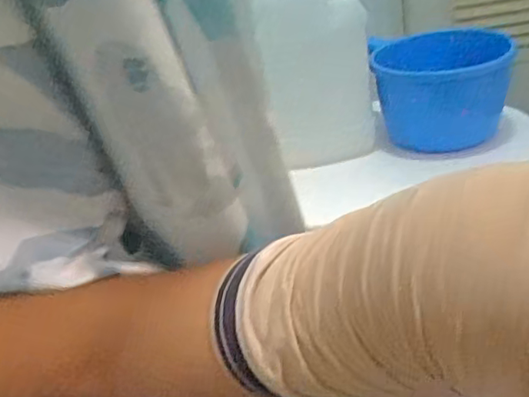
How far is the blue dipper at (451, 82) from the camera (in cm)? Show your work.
Endpoints: (369, 61), (514, 60)
Actual size ≈ 21.8 cm
Apparent size = √((514 − 369)² + (61 − 60)²) = 145 px
Focal length ≈ 600 px
Depth = focal length × actual size ÷ apparent size = 600 × 21.8 ÷ 145 = 90.2 cm
